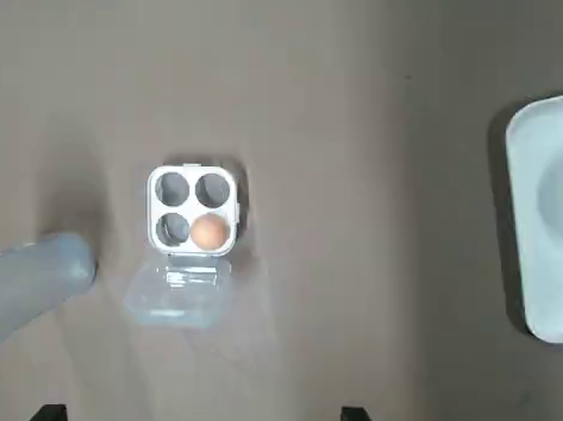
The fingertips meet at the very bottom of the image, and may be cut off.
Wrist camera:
To land the fingertips on the egg box located at (186,192), translate the gripper 5.1 cm left, 8.4 cm up and 39.3 cm forward.
